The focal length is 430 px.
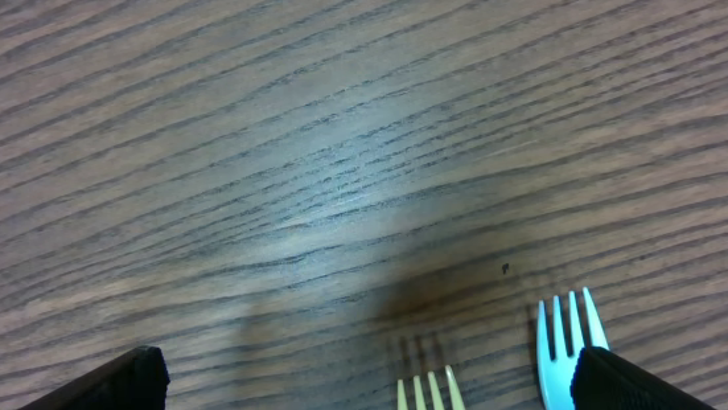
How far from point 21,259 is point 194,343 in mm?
71

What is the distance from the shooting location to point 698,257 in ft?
0.477

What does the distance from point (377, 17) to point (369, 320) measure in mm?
108

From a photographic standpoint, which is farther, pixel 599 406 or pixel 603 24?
pixel 603 24

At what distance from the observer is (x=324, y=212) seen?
15.0 centimetres

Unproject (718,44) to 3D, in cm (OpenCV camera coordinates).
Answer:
(12.5, -5.6, 15.1)

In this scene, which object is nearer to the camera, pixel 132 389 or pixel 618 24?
pixel 132 389

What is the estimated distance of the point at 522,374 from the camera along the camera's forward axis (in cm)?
14.4

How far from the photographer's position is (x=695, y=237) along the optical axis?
0.479ft

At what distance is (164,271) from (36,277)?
0.155 ft

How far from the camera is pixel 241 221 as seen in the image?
0.151 meters

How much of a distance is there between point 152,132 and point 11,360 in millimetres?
95

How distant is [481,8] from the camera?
0.155 meters

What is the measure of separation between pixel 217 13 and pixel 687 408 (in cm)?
17.2

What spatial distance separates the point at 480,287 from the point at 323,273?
0.178 feet

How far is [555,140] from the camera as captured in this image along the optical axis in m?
0.150

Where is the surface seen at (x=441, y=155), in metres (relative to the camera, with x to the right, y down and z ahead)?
(0.027, -0.017, 0.151)

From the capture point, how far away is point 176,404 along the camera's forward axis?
0.481ft

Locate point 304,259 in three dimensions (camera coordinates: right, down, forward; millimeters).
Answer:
(-21, 19, 149)

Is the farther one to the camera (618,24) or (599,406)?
(618,24)

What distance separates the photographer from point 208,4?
158 millimetres
